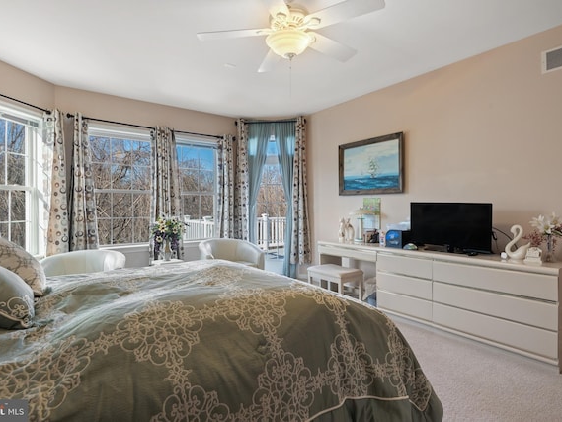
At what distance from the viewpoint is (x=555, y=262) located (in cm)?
266

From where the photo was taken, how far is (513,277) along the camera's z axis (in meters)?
2.61

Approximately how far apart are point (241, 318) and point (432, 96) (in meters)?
3.44

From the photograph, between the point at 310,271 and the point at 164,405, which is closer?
the point at 164,405

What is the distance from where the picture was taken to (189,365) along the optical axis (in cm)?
103

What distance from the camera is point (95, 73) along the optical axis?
3.48 metres

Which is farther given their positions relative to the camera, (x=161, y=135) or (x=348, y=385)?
(x=161, y=135)

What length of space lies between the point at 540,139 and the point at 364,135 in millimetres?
1936

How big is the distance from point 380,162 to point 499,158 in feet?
4.33

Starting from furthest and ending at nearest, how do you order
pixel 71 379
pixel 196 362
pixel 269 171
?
pixel 269 171, pixel 196 362, pixel 71 379

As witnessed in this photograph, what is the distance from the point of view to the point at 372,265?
169 inches

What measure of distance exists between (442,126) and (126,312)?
3582mm

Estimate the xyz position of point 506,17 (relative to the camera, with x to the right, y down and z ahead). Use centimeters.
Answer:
(178, -153, 256)

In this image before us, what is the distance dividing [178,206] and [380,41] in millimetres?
3294

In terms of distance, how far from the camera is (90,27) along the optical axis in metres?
2.58

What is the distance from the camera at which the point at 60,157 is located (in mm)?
3738

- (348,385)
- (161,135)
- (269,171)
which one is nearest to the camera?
(348,385)

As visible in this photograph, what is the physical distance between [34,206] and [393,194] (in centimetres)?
435

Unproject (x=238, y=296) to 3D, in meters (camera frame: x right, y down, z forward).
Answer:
(-0.19, 0.38, 1.40)

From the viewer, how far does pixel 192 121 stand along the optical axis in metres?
4.90

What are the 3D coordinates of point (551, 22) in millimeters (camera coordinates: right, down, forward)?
(2228, -1554, 2670)

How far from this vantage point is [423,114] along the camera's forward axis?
12.2 ft

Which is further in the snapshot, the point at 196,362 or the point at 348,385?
the point at 348,385
